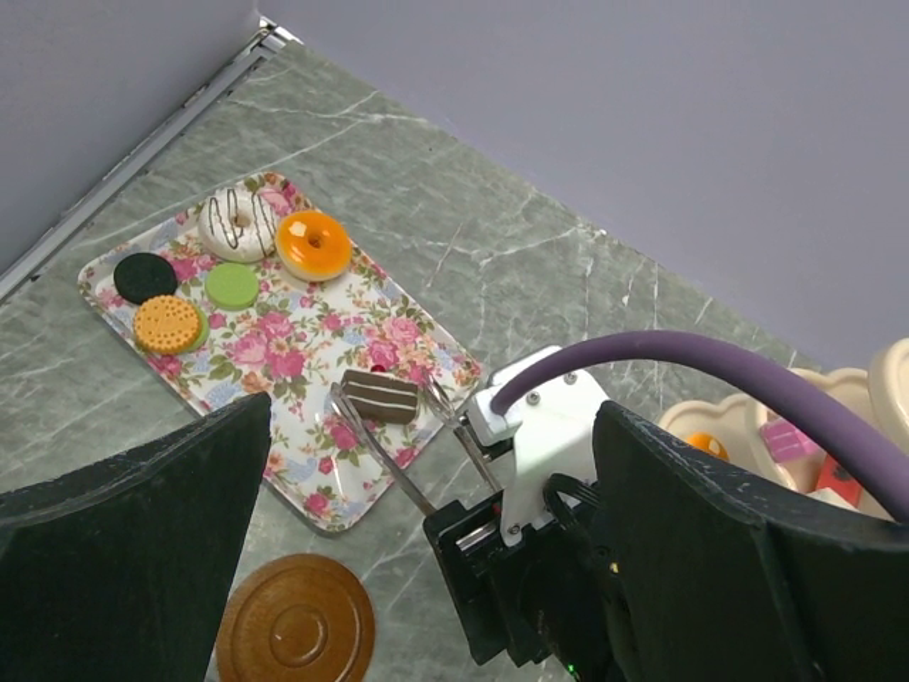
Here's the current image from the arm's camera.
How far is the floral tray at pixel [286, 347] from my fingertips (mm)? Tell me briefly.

Something like 363 mm.

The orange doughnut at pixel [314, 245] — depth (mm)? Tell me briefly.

Close to 513 mm.

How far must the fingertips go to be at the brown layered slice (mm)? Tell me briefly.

Around 332 mm, I'd say.

